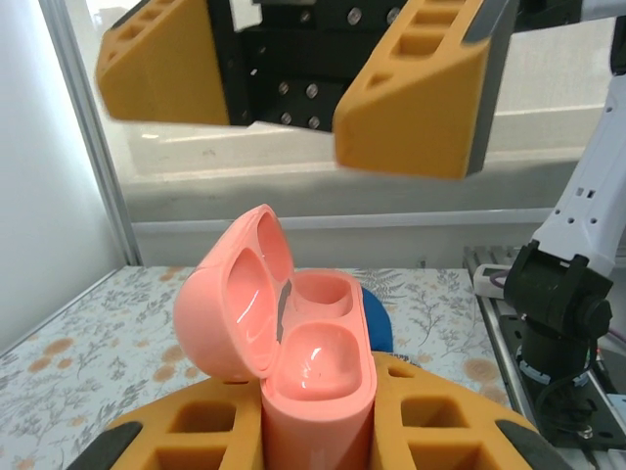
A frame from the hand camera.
- Given the open charging case near (311, 376) and the surface at (586, 218), return the one farther from the camera.
= surface at (586, 218)
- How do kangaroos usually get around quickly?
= They hop on their strong back legs.
- Please identify which of the surface at (376, 133) and the surface at (557, 209) is nearest the camera.
= surface at (376, 133)
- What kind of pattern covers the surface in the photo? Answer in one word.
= Floral
- What is the distance between the camera and the surface at (307, 314), in millimeters? Number only.
= 87
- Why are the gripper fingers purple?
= They aren't purple; they're orange.
- How much farther into the scene does the surface at (571, 145) lie than the surface at (192, 82), in millimeters? Number only.
= 538
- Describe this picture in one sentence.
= Orange gripper fingers hold an open pink case with molded hollows above a patterned surface, with another orange gripper overhead and part of a white and black robot arm on the right.
